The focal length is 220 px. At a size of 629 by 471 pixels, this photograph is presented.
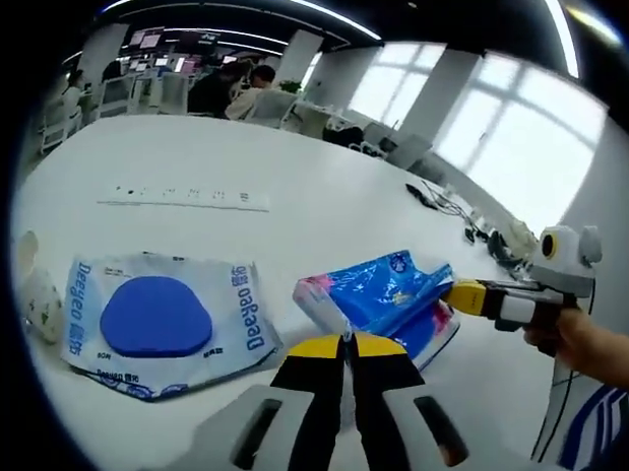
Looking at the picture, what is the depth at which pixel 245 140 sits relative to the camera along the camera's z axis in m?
0.553

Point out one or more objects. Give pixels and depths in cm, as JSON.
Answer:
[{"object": "blue tissue pack", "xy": [384, 297], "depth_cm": 14.9}, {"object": "wipes packet", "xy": [162, 317], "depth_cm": 13.5}]

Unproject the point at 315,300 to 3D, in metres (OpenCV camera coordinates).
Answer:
(0.000, 0.043, 0.137)

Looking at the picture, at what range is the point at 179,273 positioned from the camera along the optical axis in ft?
0.568

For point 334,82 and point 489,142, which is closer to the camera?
point 489,142

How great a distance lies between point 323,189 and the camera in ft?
1.512

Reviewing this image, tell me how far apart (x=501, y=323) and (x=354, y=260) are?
0.213m

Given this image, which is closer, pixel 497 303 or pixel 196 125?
pixel 497 303

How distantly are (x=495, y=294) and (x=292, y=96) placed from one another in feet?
6.723

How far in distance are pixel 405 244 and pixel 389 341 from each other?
349 millimetres

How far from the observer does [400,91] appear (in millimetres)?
2611

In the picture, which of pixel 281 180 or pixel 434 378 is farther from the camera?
pixel 281 180

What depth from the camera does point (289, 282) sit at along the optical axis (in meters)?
0.232

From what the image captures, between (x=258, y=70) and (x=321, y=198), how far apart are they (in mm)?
1711

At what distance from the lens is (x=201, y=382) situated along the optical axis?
11.2cm

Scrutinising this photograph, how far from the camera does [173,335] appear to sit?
0.130 m

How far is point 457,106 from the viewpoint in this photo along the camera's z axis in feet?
5.816

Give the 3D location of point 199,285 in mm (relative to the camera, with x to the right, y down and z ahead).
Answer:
(-107, 45, 175)
